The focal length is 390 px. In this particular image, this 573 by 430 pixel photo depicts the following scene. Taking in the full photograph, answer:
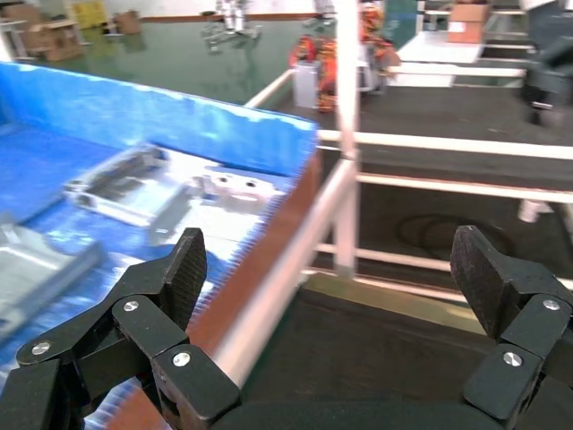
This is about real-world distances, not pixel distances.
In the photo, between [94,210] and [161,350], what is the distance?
35.0 centimetres

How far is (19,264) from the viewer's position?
1.114 feet

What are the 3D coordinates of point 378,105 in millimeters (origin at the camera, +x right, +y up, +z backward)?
(311, 369, -1301)

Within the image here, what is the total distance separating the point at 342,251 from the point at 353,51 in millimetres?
309

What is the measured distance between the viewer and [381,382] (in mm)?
467

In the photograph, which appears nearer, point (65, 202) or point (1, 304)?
point (1, 304)

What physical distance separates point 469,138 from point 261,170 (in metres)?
0.846

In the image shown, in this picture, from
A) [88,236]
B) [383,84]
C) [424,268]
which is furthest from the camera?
[383,84]

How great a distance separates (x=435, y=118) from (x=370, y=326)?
877 mm

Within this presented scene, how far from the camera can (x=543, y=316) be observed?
9.4 cm

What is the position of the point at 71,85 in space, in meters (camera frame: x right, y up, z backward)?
(-0.271, 0.164, -0.505)

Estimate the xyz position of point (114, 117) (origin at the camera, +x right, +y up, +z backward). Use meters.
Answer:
(-0.216, 0.122, -0.502)

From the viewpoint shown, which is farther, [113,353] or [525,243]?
[525,243]

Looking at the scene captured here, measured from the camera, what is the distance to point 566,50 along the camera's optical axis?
0.230 m

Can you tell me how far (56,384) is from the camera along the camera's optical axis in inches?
3.30

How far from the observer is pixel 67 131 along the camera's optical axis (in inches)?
21.42

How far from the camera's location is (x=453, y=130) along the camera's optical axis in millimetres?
1115

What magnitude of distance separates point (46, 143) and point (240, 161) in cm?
28.1

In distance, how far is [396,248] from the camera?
127.1 centimetres

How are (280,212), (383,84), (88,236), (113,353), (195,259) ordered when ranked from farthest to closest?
(383,84) → (88,236) → (280,212) → (195,259) → (113,353)

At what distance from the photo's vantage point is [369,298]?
57.2cm

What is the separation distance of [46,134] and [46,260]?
279 mm

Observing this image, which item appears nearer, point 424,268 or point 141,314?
point 141,314
